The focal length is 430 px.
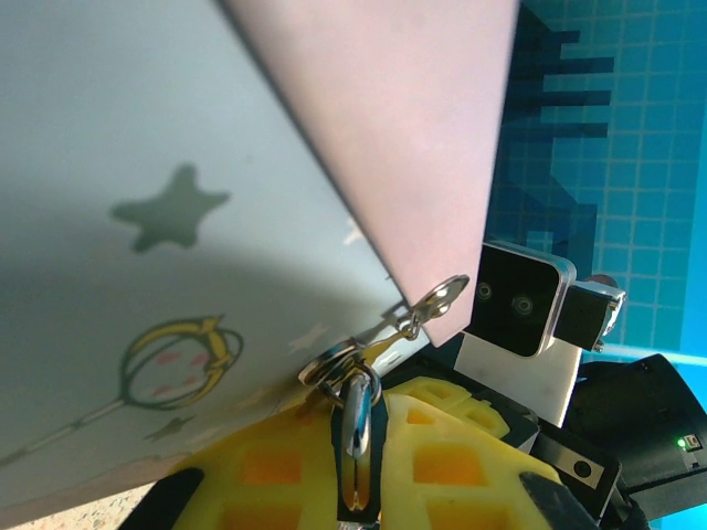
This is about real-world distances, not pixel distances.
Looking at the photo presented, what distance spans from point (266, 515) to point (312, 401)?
2.9 cm

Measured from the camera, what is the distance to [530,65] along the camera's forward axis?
23.28 inches

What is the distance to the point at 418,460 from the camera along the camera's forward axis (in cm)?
6.8

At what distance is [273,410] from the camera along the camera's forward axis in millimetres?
82

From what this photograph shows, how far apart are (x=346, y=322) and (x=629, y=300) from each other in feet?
2.02

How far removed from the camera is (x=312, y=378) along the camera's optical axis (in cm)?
7.7

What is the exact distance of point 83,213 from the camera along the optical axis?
0.107 feet

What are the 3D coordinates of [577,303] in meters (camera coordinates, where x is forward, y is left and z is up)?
(0.173, -0.090, -0.016)

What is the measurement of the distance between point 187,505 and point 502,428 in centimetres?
11.9

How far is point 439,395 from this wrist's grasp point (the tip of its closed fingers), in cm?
7.3

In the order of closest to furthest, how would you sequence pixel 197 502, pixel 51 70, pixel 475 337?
pixel 51 70 → pixel 197 502 → pixel 475 337

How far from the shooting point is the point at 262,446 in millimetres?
70

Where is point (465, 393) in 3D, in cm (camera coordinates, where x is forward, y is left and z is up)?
(16.5, -4.3, -5.0)

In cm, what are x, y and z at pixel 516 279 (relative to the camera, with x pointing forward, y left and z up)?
(17.9, -6.8, -0.6)

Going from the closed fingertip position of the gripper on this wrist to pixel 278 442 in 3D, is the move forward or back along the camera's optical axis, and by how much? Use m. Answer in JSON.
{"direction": "back", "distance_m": 0.022}

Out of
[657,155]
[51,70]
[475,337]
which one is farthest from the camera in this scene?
[657,155]

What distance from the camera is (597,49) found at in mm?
567

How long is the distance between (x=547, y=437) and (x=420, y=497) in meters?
0.14

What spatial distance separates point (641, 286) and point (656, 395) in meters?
0.42

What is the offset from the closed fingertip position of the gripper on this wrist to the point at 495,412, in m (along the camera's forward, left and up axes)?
(0.063, -0.050, -0.020)

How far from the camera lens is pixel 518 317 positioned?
7.05 inches

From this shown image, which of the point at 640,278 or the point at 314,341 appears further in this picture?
the point at 640,278

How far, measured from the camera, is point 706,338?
21.22 inches

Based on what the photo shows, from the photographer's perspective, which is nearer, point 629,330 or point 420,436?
point 420,436

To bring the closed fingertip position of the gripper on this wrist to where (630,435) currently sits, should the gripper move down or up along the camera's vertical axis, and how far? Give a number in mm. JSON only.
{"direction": "down", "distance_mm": 50}

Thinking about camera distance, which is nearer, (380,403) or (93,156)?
(93,156)

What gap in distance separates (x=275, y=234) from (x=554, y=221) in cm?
61.5
